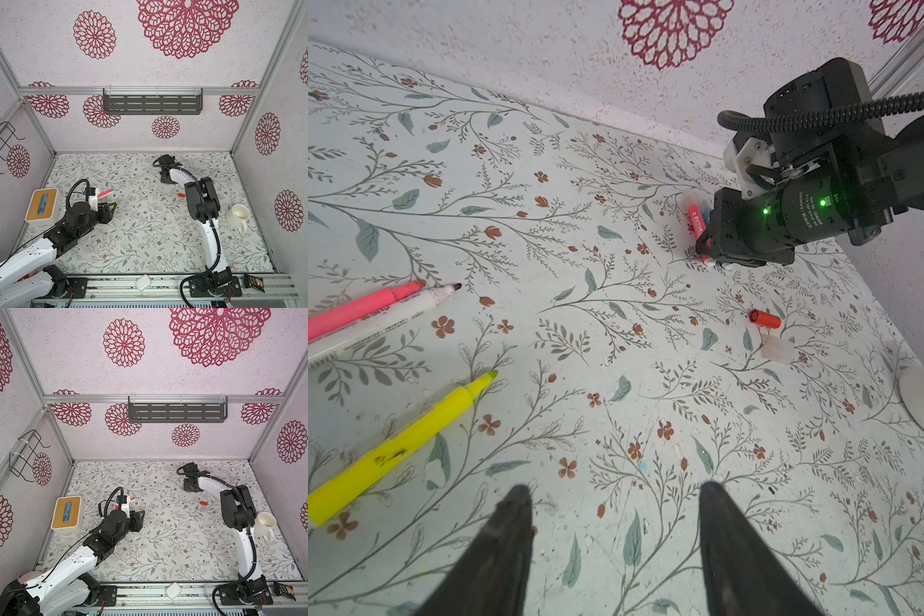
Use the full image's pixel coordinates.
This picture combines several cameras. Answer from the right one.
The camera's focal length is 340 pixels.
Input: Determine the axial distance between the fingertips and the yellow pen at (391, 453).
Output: 8.2 centimeters from the fingertips.
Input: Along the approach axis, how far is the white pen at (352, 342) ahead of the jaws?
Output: The white pen at (352, 342): 13.1 centimeters.
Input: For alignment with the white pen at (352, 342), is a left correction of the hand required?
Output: yep
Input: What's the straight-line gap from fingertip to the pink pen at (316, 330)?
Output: Roughly 22.9 centimeters.
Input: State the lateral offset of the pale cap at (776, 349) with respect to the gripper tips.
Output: 18.9 centimeters right, roughly.
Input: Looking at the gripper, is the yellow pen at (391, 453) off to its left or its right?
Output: Easy: left.
